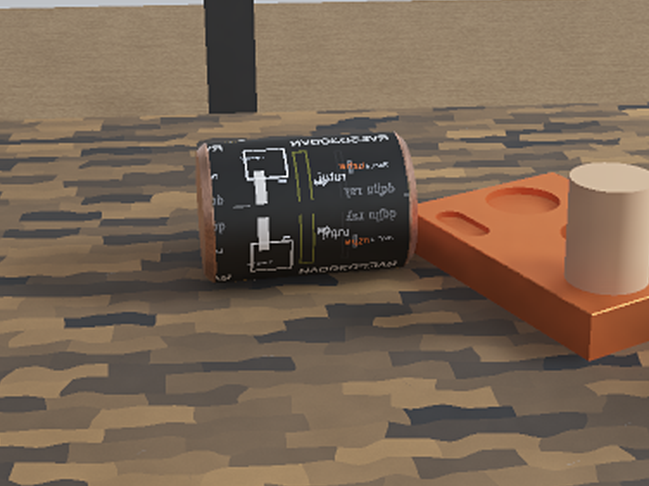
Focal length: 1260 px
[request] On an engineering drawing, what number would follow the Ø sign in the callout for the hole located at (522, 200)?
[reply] 43 mm
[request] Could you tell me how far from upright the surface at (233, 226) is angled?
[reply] 9°
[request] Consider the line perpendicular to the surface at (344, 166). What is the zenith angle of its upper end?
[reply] 37°
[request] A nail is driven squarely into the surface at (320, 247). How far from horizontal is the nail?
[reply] 15°
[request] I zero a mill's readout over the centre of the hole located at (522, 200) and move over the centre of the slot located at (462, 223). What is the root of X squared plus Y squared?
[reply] 50 mm
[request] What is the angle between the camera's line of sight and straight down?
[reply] 67°
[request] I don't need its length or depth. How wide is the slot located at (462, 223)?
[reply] 17 mm
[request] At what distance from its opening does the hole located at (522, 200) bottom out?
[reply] 4 mm
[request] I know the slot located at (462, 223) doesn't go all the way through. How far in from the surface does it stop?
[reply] 3 mm
